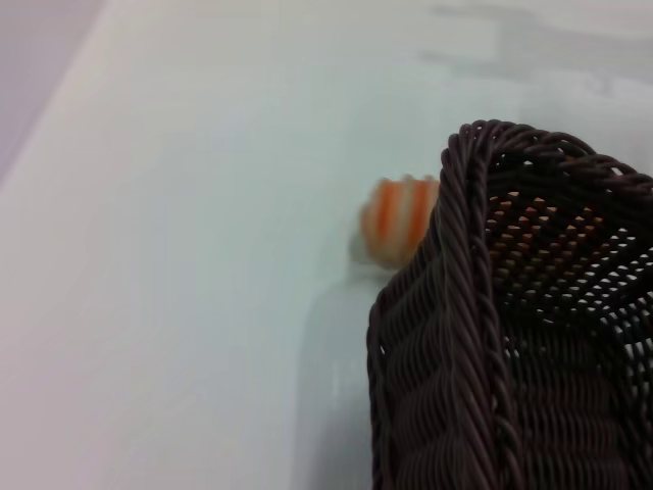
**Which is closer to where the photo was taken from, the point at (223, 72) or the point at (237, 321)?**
It looks like the point at (237, 321) is nearer.

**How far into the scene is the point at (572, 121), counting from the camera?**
The depth is 0.541 meters.

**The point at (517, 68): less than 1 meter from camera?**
yep

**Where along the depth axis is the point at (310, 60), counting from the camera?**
Roughly 0.577 meters from the viewpoint.

